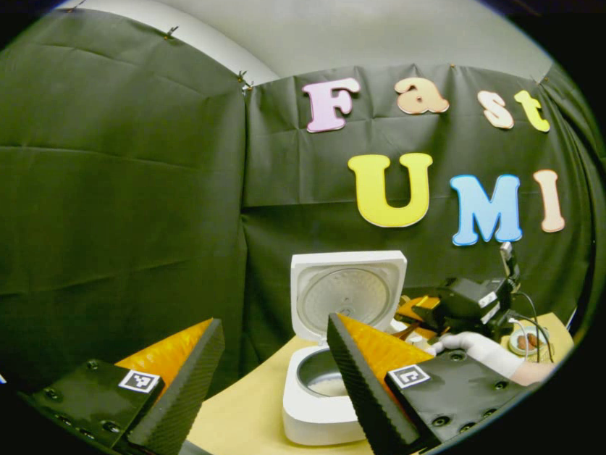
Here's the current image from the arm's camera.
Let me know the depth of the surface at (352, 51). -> 75.7 in
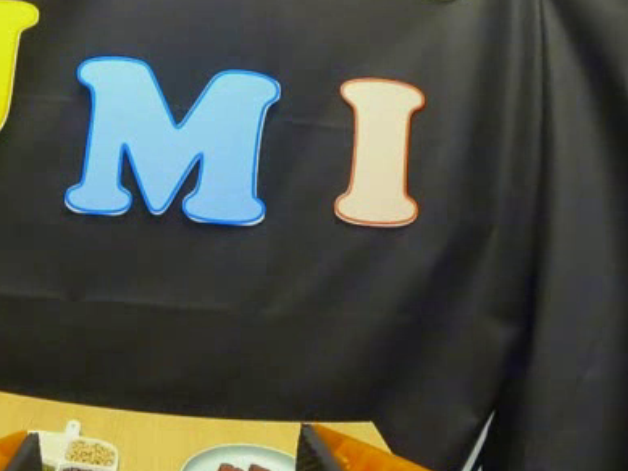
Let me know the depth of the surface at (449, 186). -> 40.0 in
